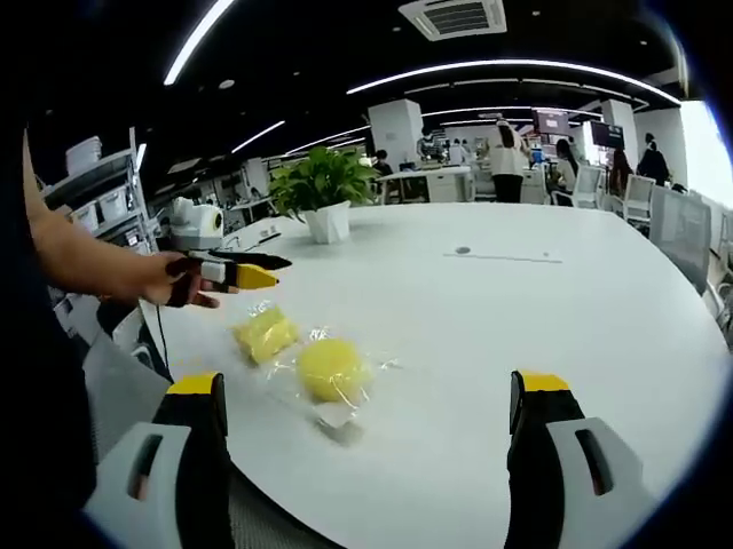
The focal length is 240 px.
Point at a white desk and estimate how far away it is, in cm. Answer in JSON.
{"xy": [551, 308], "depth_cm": 30.5}
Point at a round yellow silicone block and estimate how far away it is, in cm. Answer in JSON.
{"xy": [329, 370], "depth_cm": 25.8}
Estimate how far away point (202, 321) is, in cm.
47.7
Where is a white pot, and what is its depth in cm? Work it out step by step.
Location: (326, 224)
Edge pixels: (309, 230), (348, 220)
Apparent size = √((348 − 309)² + (230 − 220)²) = 40 px
Real size ≈ 13.7 cm
Distance from the camera = focal length × real size ÷ apparent size = 240 × 13.7 ÷ 40 = 82.2 cm
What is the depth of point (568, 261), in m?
0.408
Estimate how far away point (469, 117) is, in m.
5.063
